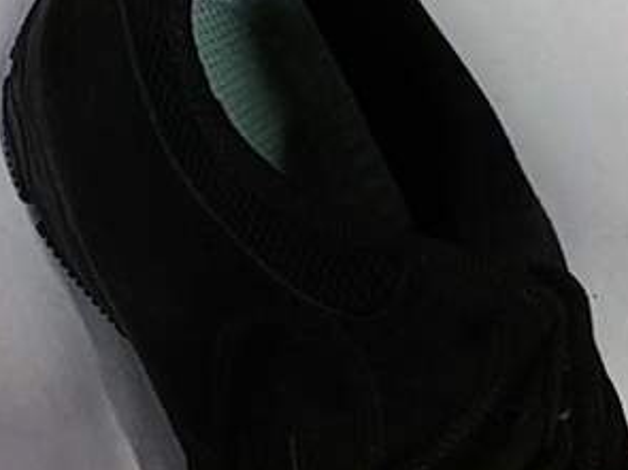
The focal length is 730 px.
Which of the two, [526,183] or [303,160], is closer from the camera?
[526,183]

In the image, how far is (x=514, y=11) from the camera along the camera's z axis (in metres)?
0.28

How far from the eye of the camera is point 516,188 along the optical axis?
0.13 metres

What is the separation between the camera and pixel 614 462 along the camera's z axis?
134 mm

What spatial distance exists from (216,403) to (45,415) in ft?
0.23

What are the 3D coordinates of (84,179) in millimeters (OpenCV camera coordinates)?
(-46, -10, 140)

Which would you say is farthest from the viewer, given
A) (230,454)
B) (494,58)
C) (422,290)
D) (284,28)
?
(494,58)

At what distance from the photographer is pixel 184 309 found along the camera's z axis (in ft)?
0.43

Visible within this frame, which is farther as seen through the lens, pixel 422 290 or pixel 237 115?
pixel 237 115

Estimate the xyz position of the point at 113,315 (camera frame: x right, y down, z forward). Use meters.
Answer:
(-0.046, 0.019, 0.162)

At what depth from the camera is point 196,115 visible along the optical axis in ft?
0.39

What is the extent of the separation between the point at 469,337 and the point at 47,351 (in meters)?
0.12

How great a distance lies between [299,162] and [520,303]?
7.1 centimetres

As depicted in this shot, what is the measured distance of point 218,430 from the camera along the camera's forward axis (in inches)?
5.35

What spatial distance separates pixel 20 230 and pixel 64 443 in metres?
0.06

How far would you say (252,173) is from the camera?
117 millimetres

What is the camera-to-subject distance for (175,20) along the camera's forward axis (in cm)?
11.7

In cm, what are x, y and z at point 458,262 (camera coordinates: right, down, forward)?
(2.2, 0.4, 10.9)

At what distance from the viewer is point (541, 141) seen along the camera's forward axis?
0.854 feet

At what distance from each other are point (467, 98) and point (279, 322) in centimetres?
5.8

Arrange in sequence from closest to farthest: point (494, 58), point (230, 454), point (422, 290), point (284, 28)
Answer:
1. point (422, 290)
2. point (230, 454)
3. point (284, 28)
4. point (494, 58)

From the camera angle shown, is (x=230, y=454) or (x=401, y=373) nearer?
(x=401, y=373)

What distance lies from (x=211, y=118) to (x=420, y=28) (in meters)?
0.05
